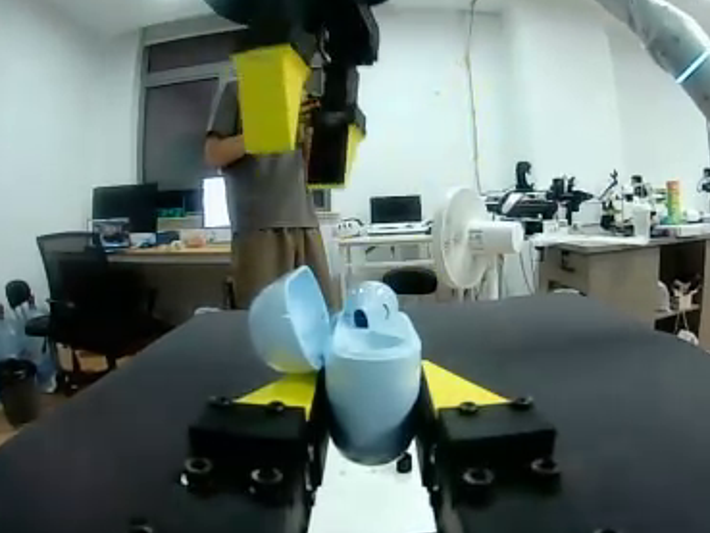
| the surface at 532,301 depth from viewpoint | 2.1 ft. |
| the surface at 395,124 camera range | 8.8 ft. |
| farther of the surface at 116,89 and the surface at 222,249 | The surface at 116,89. |
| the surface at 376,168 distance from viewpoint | 8.9 ft. |
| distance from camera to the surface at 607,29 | 8.0 ft. |
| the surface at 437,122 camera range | 8.8 ft. |
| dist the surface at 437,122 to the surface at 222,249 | 5.6 ft. |
